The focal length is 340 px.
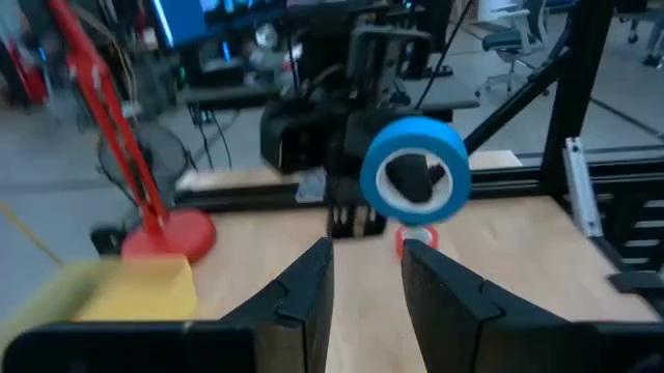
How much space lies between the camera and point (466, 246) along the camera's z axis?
491 millimetres

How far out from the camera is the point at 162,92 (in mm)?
4290

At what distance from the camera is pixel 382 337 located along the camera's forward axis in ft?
1.254

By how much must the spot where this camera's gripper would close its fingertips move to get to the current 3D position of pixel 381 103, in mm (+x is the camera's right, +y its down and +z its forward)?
(25, -84, 140)

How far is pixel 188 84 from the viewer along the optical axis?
0.953 m

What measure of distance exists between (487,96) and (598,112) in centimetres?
94.9

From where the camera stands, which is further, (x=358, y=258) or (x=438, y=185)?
(x=358, y=258)

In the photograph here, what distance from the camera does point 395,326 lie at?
0.392m

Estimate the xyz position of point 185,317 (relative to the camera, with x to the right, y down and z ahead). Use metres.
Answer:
(-0.192, 0.164, 0.428)

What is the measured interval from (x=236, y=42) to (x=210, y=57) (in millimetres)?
98

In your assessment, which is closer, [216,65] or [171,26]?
[171,26]

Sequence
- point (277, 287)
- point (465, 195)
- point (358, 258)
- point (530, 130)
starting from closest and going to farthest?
point (277, 287) → point (465, 195) → point (358, 258) → point (530, 130)

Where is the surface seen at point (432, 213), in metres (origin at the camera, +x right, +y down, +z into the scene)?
(0.056, 0.014, 0.195)

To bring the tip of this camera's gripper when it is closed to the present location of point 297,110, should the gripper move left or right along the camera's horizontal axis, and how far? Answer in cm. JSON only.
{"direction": "left", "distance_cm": 4.0}

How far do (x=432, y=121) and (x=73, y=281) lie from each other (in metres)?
0.526

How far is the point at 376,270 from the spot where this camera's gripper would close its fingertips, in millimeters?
376

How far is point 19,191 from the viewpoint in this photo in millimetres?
2931

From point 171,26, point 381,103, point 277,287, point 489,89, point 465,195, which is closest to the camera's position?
point 277,287

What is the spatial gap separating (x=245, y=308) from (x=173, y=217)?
1.977ft

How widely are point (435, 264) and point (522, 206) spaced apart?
0.551 m

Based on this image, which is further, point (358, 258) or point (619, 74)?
point (619, 74)

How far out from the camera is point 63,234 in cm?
223.2

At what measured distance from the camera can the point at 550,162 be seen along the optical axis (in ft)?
1.783

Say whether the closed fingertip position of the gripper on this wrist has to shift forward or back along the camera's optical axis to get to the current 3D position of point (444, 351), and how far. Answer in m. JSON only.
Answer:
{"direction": "back", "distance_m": 0.035}

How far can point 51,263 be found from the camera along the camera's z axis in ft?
6.322

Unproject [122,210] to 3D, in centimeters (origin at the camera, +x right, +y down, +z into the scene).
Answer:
(-152.8, 15.0, 240.7)

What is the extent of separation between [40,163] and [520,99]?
14.595 ft
